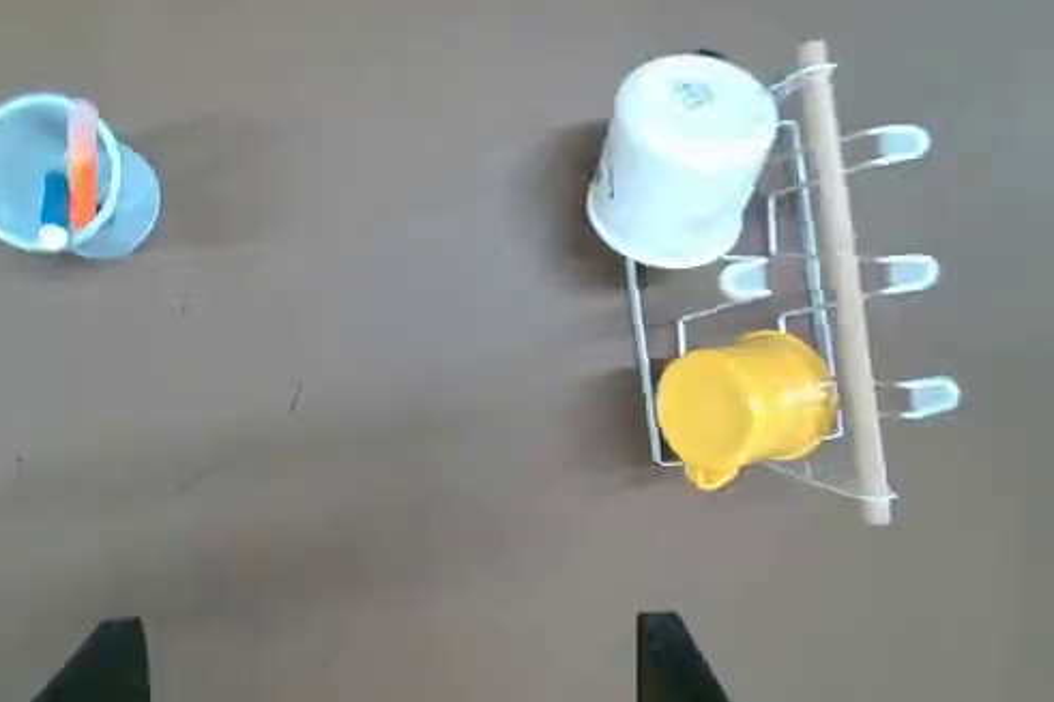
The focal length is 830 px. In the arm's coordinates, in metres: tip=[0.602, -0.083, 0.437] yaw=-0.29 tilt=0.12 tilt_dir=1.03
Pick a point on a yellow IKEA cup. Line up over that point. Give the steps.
Yellow IKEA cup: at (739, 404)
Spot straight below the gripper: (416, 408)
Offset right in the picture ≈ 0.169 m
Offset up in the picture ≈ 0.015 m
Picture right, in the arm's axes = (cos(yaw), sin(yaw)) = (cos(-0.29), sin(-0.29)) = (0.958, -0.286)
Picture up, in the arm's axes = (-sin(yaw), cos(yaw)) = (0.286, 0.958)
Move = offset right × picture right + offset up × picture up = 0.169 × (0.958, -0.286) + 0.015 × (0.286, 0.958) = (0.166, -0.034) m
New position = tip + move = (0.602, -0.083) + (0.166, -0.034) = (0.768, -0.117) m
Length of the move = √(0.166² + (-0.034)²) = 0.169 m
Lined up before moving (within 0.02 m)? 0.169 ≥ 0.02, so no
